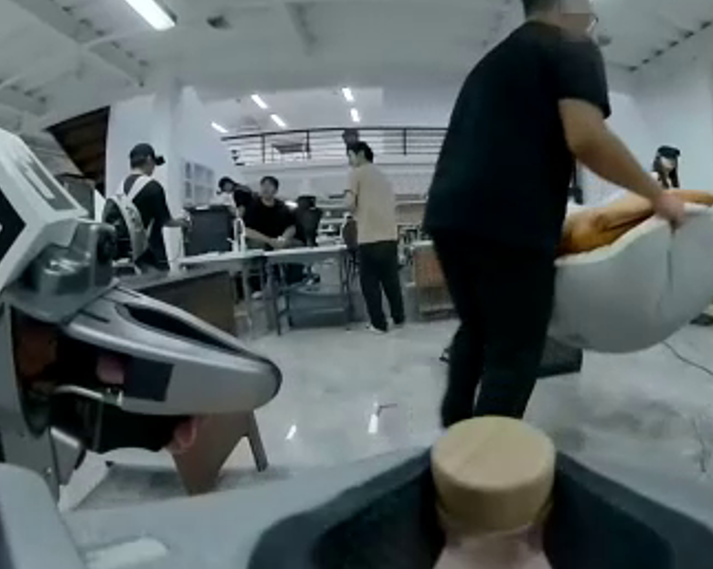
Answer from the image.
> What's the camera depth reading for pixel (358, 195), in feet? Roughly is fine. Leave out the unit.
9
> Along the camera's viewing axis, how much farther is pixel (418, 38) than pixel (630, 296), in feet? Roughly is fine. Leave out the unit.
8
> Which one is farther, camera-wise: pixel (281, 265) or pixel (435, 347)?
pixel (281, 265)
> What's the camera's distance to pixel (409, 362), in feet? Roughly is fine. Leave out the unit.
7
